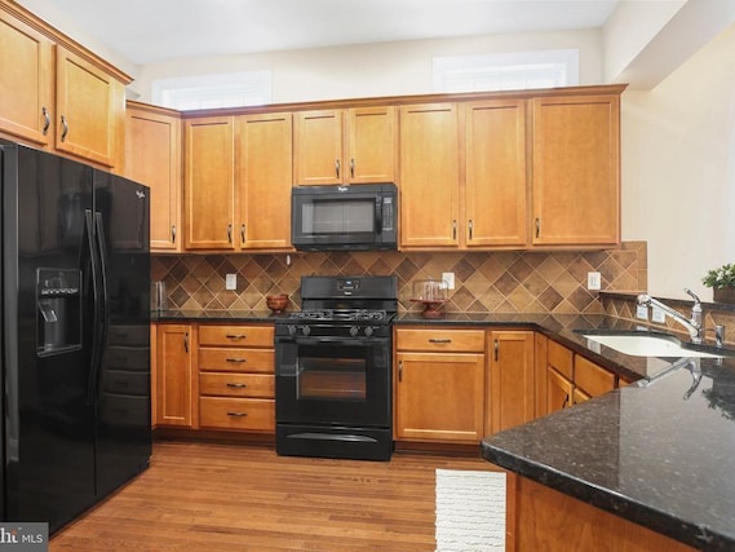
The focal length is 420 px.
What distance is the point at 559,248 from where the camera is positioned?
2859mm

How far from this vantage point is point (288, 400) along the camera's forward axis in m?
2.80

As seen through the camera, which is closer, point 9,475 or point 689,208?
point 9,475

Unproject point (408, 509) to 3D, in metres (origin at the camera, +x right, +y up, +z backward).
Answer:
(0.21, -1.18, -2.13)

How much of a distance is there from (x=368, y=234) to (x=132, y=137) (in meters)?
1.82

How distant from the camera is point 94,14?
9.65 ft

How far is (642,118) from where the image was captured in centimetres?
302

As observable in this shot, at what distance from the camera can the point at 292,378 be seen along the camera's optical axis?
280 cm

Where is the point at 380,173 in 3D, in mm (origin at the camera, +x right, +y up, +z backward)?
(91, 718, -2984)

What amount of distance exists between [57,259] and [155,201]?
127cm

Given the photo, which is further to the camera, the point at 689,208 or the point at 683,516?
the point at 689,208

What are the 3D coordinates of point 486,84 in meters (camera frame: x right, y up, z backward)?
(0.91, 1.46, -3.23)

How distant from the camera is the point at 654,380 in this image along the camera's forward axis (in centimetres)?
118

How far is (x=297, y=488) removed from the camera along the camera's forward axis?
7.77 feet

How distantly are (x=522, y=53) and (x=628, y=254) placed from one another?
65.7 inches

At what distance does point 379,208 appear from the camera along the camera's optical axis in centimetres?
290

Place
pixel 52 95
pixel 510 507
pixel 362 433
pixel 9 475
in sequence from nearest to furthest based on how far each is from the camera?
pixel 510 507 < pixel 9 475 < pixel 52 95 < pixel 362 433

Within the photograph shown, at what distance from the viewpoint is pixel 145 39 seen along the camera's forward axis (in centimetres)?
325

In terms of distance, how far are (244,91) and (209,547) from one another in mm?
3177

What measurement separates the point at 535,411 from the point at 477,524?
913 millimetres

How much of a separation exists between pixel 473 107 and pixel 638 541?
9.19 ft

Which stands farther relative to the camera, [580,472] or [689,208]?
[689,208]

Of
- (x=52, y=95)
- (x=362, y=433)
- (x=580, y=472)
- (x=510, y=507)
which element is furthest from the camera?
(x=362, y=433)
